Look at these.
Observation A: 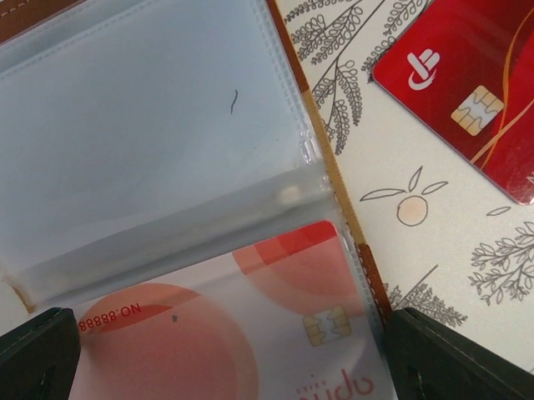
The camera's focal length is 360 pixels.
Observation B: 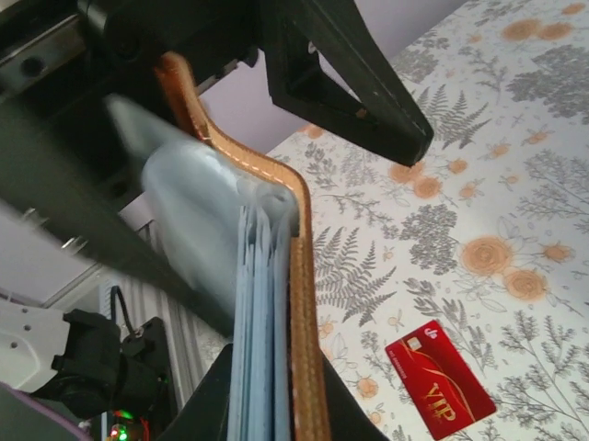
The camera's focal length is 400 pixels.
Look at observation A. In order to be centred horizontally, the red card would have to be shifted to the left.
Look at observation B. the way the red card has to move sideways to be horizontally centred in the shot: left.
